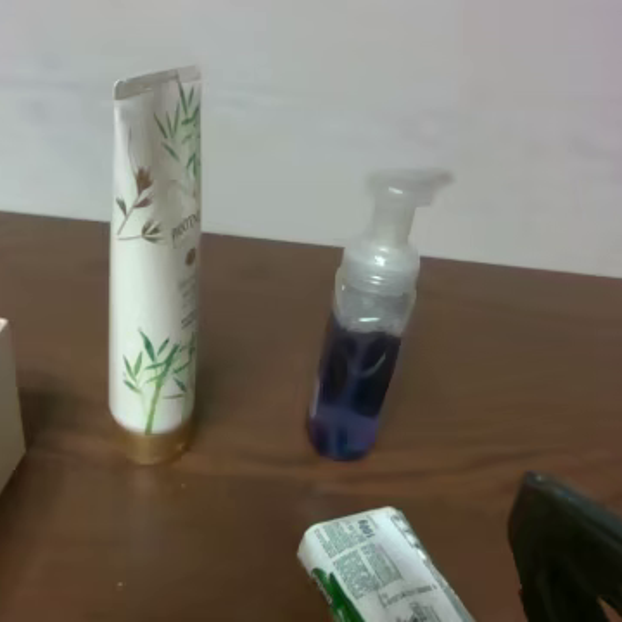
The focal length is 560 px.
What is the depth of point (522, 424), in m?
0.386
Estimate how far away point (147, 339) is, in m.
0.277
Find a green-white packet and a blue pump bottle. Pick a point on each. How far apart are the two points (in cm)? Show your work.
Green-white packet: pixel (384, 569), depth ~ 24.4 cm
Blue pump bottle: pixel (363, 329), depth ~ 29.6 cm
Offset across the image ~ 10.3 cm
Depth offset = 29.6 - 24.4 = 5.2 cm
Total distance = sqrt(offset across the image**2 + depth offset**2) = sqrt(10.3**2 + 5.2**2) = 11.5 cm
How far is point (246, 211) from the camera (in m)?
0.600
